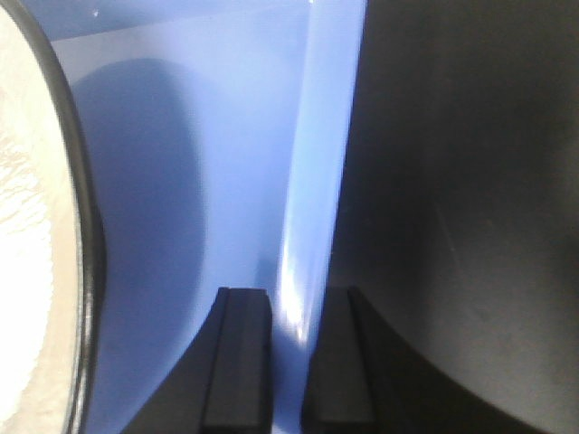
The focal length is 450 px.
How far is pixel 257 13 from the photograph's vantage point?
16.9 centimetres

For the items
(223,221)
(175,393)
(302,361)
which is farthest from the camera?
(223,221)

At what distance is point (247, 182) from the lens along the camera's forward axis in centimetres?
16.9

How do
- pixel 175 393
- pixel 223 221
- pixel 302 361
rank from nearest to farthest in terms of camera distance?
pixel 175 393, pixel 302 361, pixel 223 221

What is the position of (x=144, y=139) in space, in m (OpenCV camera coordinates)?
(-0.062, -0.027, 0.192)

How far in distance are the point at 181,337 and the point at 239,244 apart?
43 millimetres

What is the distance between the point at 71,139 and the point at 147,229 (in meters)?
0.09

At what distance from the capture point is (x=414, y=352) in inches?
3.22

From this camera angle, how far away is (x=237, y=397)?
73 mm

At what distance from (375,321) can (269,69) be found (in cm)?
11.0

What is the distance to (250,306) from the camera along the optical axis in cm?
9.8

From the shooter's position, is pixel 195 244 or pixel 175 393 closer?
pixel 175 393

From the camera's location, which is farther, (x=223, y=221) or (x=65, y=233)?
(x=223, y=221)

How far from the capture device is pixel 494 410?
64mm

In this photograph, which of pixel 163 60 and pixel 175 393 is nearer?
pixel 175 393

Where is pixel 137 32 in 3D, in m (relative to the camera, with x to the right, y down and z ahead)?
(-0.066, -0.075, 0.196)

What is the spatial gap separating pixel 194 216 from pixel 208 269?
0.02 metres

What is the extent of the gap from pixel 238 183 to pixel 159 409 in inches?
4.26

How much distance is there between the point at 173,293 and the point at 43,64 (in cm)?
9.6

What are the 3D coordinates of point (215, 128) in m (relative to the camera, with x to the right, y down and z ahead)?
(-0.029, -0.029, 0.177)

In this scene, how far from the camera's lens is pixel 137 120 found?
19.5cm

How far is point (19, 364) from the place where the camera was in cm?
14.9

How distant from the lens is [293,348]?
0.311 feet
